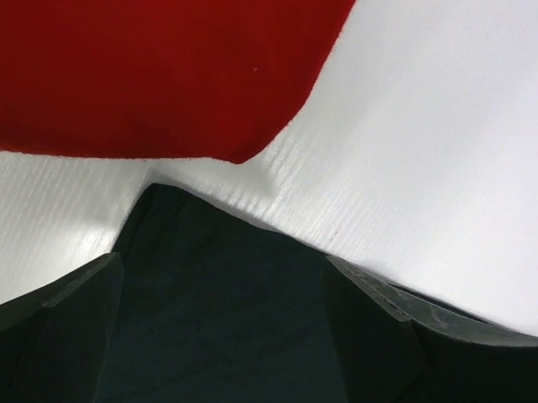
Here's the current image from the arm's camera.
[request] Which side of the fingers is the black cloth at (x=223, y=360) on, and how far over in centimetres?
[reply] 0.1 cm right
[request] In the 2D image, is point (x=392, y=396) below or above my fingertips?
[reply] below
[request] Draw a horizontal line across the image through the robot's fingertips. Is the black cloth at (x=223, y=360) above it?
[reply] no
